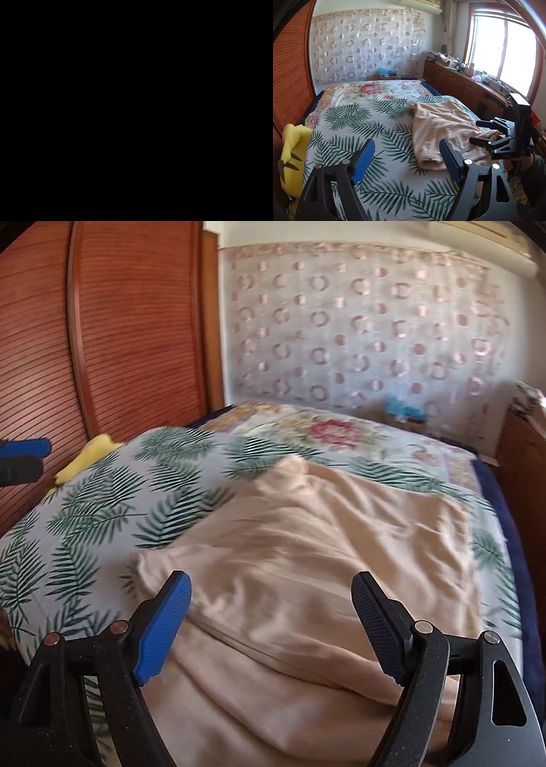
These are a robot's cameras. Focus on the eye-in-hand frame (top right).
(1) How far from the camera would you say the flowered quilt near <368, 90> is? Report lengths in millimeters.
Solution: ~1127 millimeters
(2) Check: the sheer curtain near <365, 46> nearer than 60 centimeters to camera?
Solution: No
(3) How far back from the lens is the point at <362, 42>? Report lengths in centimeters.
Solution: ~144.2 centimeters
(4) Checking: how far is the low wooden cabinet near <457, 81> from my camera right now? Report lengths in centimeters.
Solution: ~145.9 centimeters
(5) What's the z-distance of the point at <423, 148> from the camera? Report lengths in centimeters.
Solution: ~25.3 centimeters
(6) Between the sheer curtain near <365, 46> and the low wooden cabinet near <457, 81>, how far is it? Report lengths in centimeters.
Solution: ~171.1 centimeters
